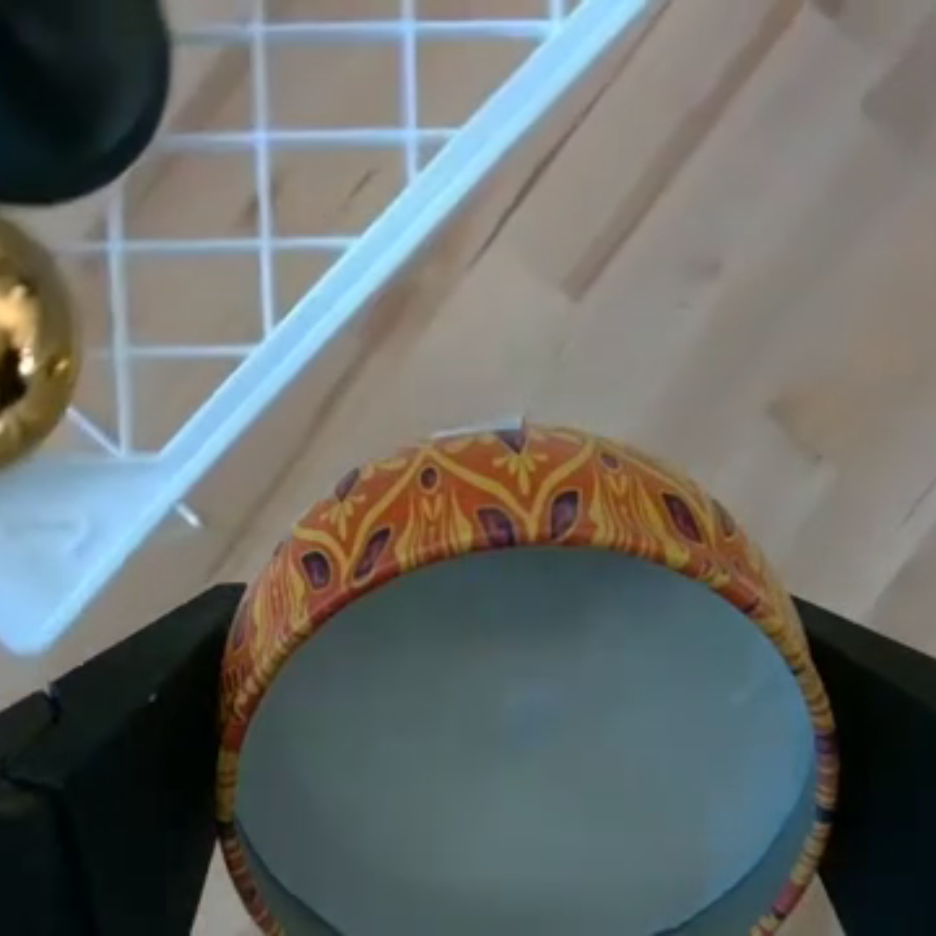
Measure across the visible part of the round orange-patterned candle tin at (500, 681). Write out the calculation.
Real span ≈ 5.7 cm
Endpoints: (222, 681), (817, 681)
Apparent span = 817 - 222 = 595 px
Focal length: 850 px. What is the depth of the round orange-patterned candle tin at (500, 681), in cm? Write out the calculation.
Depth = focal length · real span / apparent span = 850 · 5.7 / 595 = 8.1 cm
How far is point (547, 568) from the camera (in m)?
0.082
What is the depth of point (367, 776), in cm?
8.9
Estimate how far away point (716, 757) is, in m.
0.088
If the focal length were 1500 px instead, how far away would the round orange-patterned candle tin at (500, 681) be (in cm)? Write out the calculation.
Depth = focal length · real span / apparent span = 1500 · 5.7 / 595 = 14.4 cm
